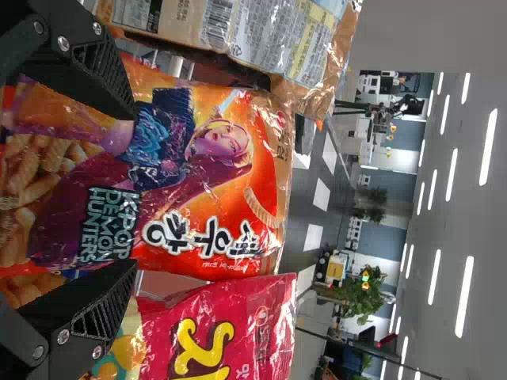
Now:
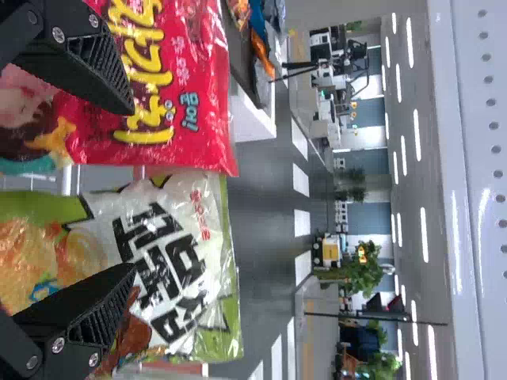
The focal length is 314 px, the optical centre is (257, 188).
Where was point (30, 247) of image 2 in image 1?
out of view
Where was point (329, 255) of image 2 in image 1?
[333, 273]
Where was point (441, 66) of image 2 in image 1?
out of view
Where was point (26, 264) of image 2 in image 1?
out of view
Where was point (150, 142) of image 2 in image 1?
out of view
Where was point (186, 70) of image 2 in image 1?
out of view
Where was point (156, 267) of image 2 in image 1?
out of view
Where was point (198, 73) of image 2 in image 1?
out of view
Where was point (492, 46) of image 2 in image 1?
out of view
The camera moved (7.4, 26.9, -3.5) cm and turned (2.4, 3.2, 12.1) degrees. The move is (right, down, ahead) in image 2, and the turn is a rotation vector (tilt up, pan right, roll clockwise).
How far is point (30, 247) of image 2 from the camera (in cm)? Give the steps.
In image 1: out of view, so can't triangulate
Depth by eye ≈ 21.0 cm
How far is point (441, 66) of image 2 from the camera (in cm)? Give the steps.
In image 1: out of view, so can't triangulate
Depth by eye ≈ 21.3 cm
